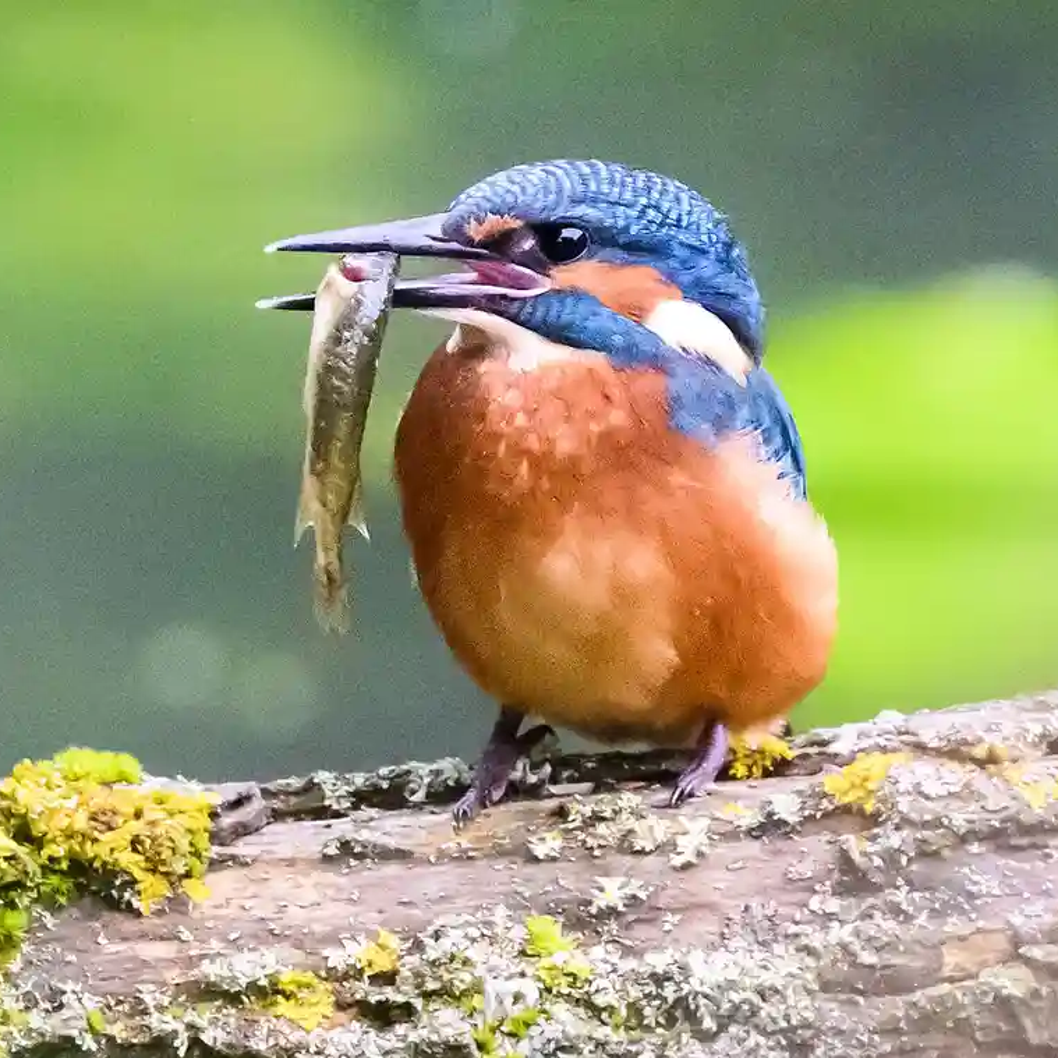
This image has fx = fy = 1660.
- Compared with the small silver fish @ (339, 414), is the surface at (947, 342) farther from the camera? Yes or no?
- yes
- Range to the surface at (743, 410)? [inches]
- I'd say 7.0 inches.
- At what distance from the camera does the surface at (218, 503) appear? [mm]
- Estimated at 248 millimetres.
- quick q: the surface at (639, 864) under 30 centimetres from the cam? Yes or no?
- yes
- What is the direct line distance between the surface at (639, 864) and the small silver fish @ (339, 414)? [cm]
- Best guess: 5.7 centimetres.
